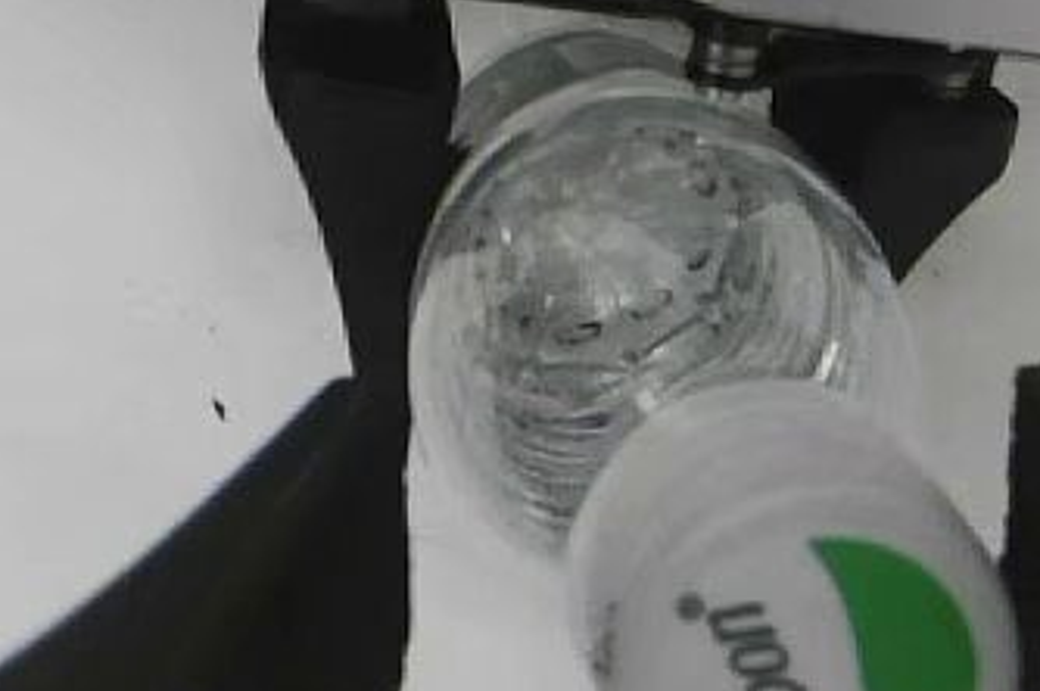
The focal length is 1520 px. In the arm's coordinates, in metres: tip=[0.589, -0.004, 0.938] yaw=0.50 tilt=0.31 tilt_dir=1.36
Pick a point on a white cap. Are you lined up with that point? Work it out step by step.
White cap: at (801, 676)
Spot straight below the gripper: (715, 490)
Gap right in the picture ≈ 0.002 m
Gap up in the picture ≈ -0.007 m
Picture right, in the arm's axes = (cos(yaw), sin(yaw)) = (cos(0.50), sin(0.50)) = (0.878, 0.479)
Picture up, in the arm's axes = (-sin(yaw), cos(yaw)) = (-0.479, 0.878)
Move = gap right * picture right + gap up * picture up = 0.002 * (0.878, 0.479) + (-0.007) * (-0.479, 0.878) = (0.005, -0.005) m
Target = tip + move = (0.589, -0.004) + (0.005, -0.005) = (0.594, -0.009) m
Distance to move = sqrt(0.005^2 + (-0.005)^2) = 0.007 m
Lined up (within 0.02 m)? 0.007 < 0.02, so yes
